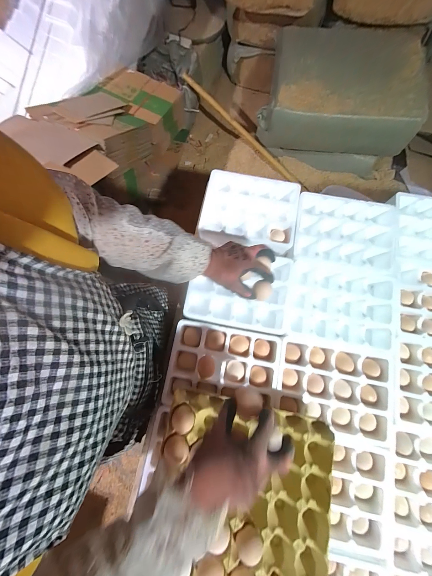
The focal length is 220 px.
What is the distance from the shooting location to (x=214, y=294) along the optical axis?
1.723 ft

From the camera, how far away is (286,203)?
57.4 centimetres

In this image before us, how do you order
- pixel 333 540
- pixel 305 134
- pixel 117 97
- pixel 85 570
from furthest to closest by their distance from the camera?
pixel 305 134 → pixel 117 97 → pixel 333 540 → pixel 85 570

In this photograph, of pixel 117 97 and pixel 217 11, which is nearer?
pixel 117 97

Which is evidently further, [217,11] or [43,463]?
[217,11]

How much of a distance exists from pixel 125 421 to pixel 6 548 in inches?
9.05

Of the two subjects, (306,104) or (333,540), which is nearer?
(333,540)

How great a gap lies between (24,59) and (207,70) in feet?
3.203

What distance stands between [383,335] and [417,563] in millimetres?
425

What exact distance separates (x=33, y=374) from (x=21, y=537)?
116 millimetres

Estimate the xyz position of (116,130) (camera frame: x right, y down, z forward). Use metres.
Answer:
(-0.395, -0.622, 0.867)

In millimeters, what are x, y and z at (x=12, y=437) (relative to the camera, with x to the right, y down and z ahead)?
(-144, 106, 156)

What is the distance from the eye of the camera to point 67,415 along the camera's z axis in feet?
0.633

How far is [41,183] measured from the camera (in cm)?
22.0

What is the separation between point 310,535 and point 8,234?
1.890ft

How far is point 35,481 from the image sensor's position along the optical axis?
16.7 cm

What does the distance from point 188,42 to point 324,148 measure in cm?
98.7

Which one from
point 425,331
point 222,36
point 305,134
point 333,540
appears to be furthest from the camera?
point 222,36

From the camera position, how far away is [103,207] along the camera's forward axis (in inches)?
12.35

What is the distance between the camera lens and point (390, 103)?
1.055 m

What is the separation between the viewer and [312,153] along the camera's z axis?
4.372 ft

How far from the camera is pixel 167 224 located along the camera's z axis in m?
0.372

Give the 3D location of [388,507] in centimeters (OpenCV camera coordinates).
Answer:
(35.9, 45.5, 45.5)
